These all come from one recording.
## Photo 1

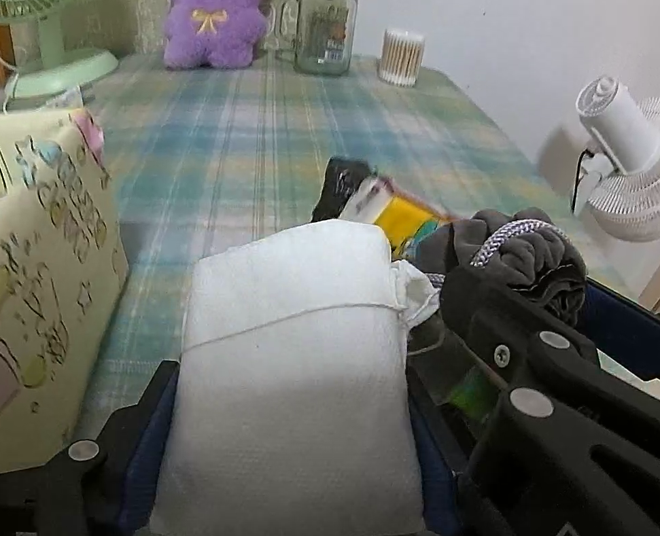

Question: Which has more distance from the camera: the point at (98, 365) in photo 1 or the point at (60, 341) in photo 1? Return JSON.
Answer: {"value": "point at (98, 365) in photo 1"}

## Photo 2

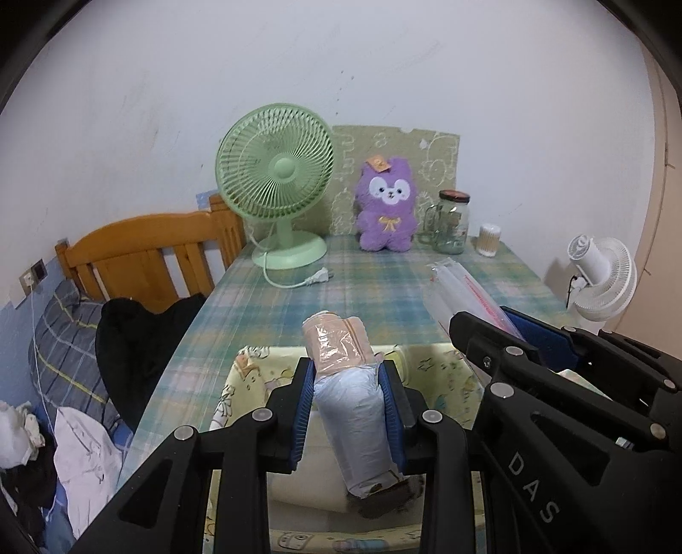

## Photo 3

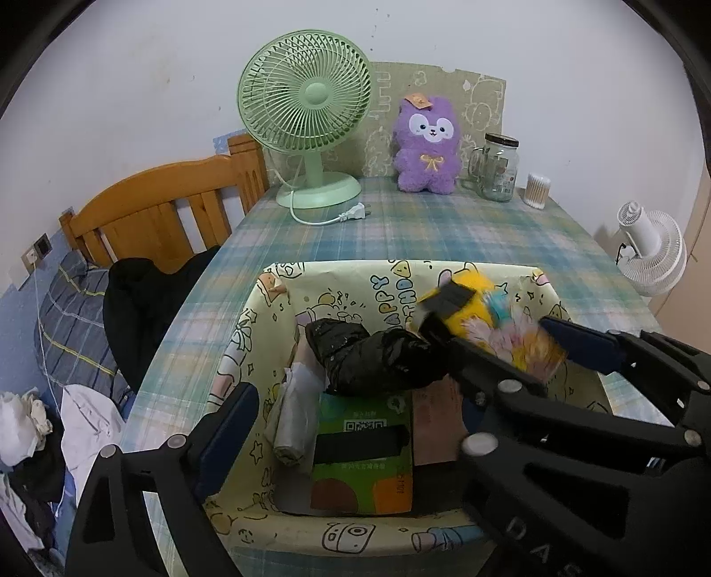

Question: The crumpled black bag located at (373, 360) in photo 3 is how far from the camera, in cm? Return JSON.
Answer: {"value_cm": 12.4}

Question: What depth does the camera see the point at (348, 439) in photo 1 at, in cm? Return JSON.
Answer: {"value_cm": 8.8}

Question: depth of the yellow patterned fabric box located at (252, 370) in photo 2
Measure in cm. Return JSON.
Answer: {"value_cm": 21.0}

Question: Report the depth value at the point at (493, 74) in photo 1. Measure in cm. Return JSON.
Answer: {"value_cm": 63.9}

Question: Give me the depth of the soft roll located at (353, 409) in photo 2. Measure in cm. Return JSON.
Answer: {"value_cm": 10.3}

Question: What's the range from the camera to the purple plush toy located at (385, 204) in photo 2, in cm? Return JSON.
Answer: {"value_cm": 53.5}

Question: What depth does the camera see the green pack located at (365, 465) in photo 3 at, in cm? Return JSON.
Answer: {"value_cm": 12.4}

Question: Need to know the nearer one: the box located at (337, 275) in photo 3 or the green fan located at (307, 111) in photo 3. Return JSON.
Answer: {"value": "box"}

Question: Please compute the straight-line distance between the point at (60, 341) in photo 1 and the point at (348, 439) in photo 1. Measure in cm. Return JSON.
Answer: {"value_cm": 10.8}

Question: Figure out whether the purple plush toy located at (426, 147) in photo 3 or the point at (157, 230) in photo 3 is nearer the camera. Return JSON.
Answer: {"value": "purple plush toy located at (426, 147) in photo 3"}

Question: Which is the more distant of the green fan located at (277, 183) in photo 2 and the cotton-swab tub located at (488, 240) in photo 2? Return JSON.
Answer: {"value": "cotton-swab tub"}

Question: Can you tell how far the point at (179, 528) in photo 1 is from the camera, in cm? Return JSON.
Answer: {"value_cm": 8.2}

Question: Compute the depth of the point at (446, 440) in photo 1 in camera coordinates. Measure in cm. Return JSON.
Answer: {"value_cm": 8.1}

